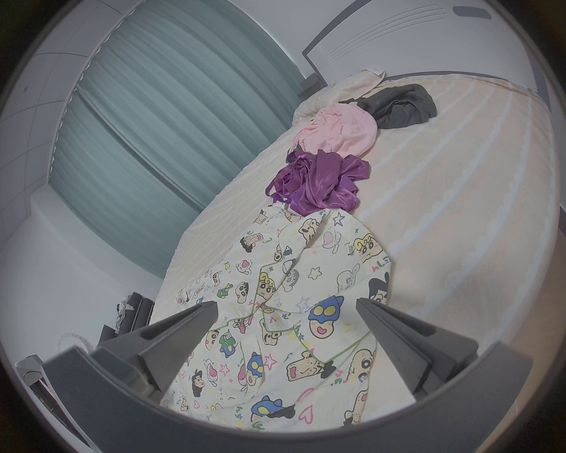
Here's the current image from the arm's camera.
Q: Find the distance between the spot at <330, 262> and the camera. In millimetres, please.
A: 216 mm
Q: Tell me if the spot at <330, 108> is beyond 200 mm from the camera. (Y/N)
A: Y
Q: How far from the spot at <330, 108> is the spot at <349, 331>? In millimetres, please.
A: 561 mm
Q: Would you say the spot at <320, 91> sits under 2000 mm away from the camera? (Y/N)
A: Y
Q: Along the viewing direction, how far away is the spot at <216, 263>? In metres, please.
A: 0.474 m
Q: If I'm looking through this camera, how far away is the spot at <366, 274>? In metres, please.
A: 0.153 m
